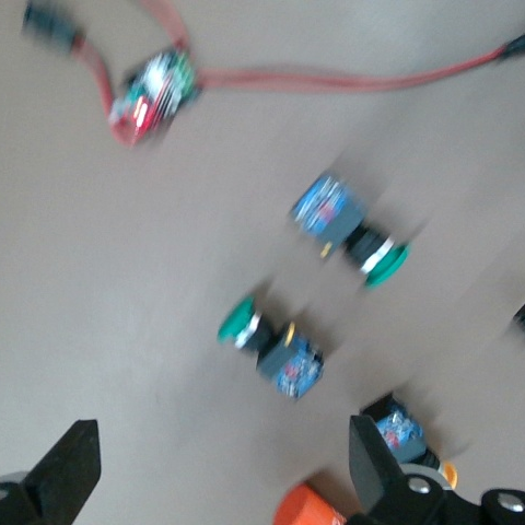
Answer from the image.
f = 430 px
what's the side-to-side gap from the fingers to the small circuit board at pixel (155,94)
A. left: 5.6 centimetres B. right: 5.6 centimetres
A
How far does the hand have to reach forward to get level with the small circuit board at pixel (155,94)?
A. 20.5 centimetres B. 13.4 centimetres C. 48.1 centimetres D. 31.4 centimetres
B
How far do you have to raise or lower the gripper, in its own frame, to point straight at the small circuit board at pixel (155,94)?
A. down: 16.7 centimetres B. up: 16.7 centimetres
B
